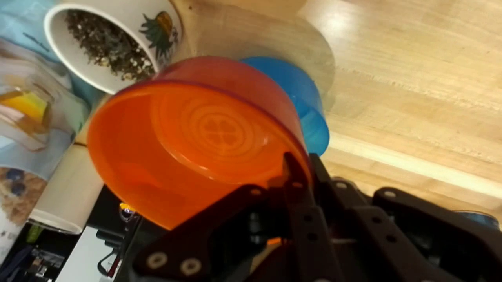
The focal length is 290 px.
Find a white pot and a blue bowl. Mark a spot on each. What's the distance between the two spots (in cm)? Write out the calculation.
White pot: pixel (147, 14), depth ≈ 19.6 cm
Blue bowl: pixel (300, 92), depth ≈ 21.4 cm
Gap across the image ≈ 11.8 cm
Depth gap = 21.4 - 19.6 = 1.8 cm
Total distance = √(gap across the image² + depth gap²) = √(11.8² + 1.8²) = 11.9 cm
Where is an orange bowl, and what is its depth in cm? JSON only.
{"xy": [220, 133], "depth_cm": 20.0}
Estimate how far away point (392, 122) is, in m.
0.27
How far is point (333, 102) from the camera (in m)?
0.27
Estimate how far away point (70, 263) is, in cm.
455.8
